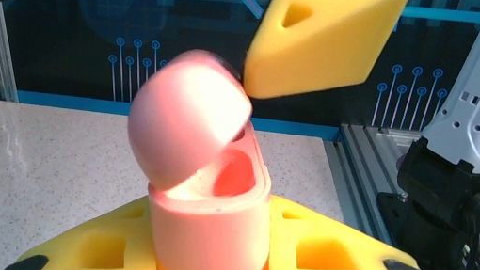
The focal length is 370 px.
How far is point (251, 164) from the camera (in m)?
0.07
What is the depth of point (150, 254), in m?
0.07
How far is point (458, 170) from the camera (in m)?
0.36
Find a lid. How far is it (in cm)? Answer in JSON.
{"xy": [191, 109], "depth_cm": 5.5}
